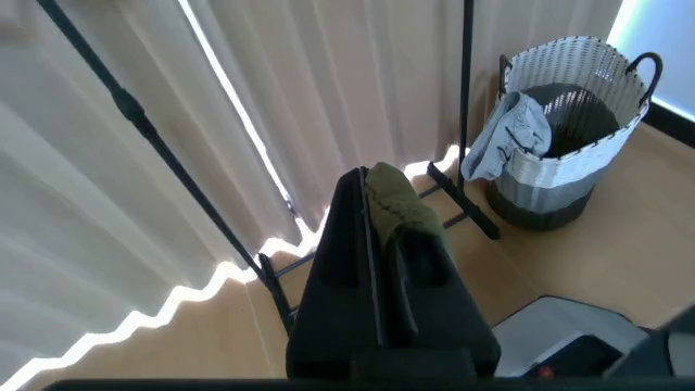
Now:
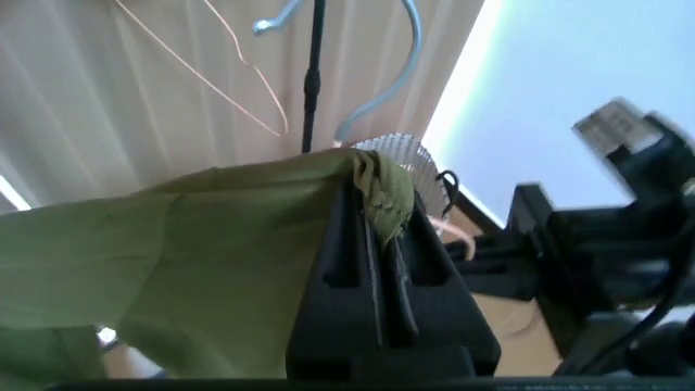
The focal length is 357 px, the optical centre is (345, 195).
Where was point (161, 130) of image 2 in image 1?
[334, 55]
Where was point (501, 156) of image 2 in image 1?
out of view
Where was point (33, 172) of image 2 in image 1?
[251, 92]
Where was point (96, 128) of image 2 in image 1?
[290, 50]
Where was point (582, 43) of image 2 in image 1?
out of view
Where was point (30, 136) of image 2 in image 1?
[249, 62]
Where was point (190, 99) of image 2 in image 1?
[358, 16]
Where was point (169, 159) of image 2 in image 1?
[341, 84]
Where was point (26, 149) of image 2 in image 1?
[247, 72]
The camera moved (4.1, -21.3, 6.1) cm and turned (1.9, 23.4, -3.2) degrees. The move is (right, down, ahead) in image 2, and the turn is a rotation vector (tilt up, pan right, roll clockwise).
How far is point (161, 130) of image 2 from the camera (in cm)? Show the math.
Same point in image 1: (334, 55)
Lens distortion: small
Corrected for the turn = (334, 55) rotated by (-1.9, -23.4, 3.2) degrees = (187, 51)
Shift in y = 51 - 130 = -79 px
Pixels from centre = 51 - 195 = -144 px
Depth = (focal length · move down - pixels from centre · move ahead) / shift = (357 · (-21.3) - (-144) · 6.1) / (-79) = (-7604.1 - (-878.4)) / (-79) = -6725.7 / (-79) = 85.1 cm
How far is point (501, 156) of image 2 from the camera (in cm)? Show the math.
Same point in image 1: out of view, so can't triangulate
Depth by eye ≈ 137.9 cm
